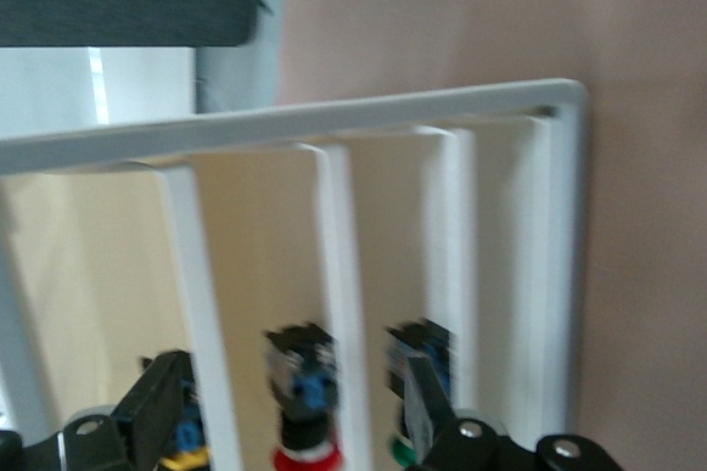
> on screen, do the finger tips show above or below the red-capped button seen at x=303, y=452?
above
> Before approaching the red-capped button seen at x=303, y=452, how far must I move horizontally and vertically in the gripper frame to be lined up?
right by 1 millimetre, then down by 72 millimetres
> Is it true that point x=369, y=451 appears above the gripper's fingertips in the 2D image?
no
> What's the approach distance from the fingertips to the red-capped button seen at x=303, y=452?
~79 millimetres
